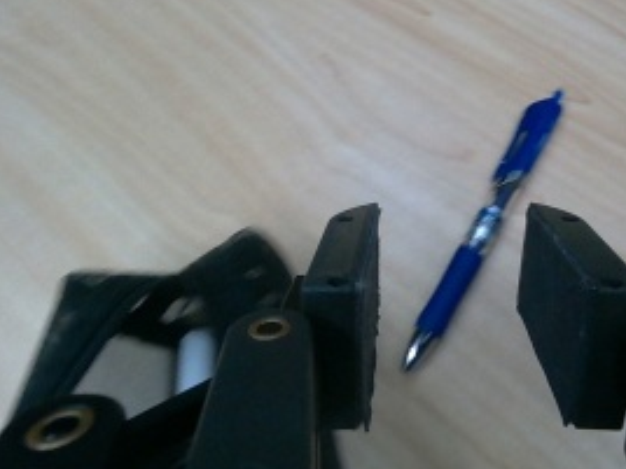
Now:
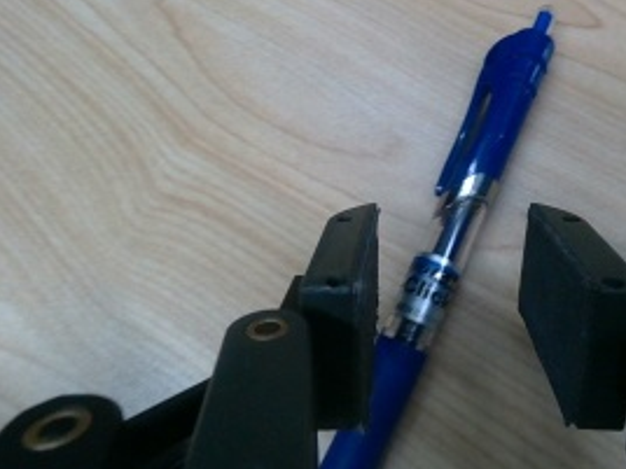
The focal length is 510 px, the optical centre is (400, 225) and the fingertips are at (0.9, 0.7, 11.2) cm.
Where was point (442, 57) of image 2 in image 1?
[498, 108]
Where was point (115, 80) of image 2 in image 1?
[296, 97]
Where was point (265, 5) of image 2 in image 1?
[391, 66]
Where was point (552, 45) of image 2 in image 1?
[562, 110]
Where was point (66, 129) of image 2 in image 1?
[267, 123]
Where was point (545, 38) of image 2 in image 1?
[558, 105]
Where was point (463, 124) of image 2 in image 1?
[509, 147]
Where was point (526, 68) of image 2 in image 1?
[547, 120]
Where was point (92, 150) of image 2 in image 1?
[283, 137]
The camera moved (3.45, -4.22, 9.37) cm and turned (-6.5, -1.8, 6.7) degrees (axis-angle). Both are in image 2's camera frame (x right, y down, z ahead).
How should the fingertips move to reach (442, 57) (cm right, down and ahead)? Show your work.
Match in image 1: (498, 108)
Lens distortion: small
Without the rotation = (498, 108) rotated by (6.5, 1.8, -6.7) degrees = (500, 32)
Disparity in x = 500 − 442 = 58 px
Pixels from centre = 500 − 400 = 100 px
Depth = (focal length × move right − pixels from centre × move ahead) / disparity = (510 × 3.45 − 100 × 9.37) / 58 = (1759.5 − 937) / 58 = 822.5 / 58 = 14.2 cm
Right of the camera = (x − centre x) × depth / focal length = (442 − 400) × 14.2 / 510 = 1.2 cm
Down from the camera = (y − centre y) × depth / focal length = (57 − 225) × 14.2 / 510 = -4.7 cm
From the fingertips = (right, down, depth) − fingertips = (1.2, -4.7, 14.2) − (0.9, 0.7, 11.2) = (0.3, -5.4, 3.0) cm
Is that point where the fingertips would close? no
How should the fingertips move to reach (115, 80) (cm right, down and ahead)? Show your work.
Match in image 1: (296, 97)
Lens distortion: small
Without the rotation = (296, 97) rotated by (6.5, 1.8, -6.7) degrees = (291, 47)
Disparity in x = 291 − 115 = 176 px
Pixels from centre = 291 − 400 = -109 px
Depth = (focal length × move right − pixels from centre × move ahead) / disparity = (510 × 3.45 − (-109) × 9.37) / 176 = (1759.5 − (-1021.33)) / 176 = 2780.83 / 176 = 15.8 cm
Right of the camera = (x − centre x) × depth / focal length = (115 − 400) × 15.8 / 510 = -8.8 cm
Down from the camera = (y − centre y) × depth / focal length = (80 − 225) × 15.8 / 510 = -4.5 cm
From the fingertips = (right, down, depth) − fingertips = (-8.8, -4.5, 15.8) − (0.9, 0.7, 11.2) = (-9.7, -5.2, 4.6) cm
Is that point where the fingertips would close? no
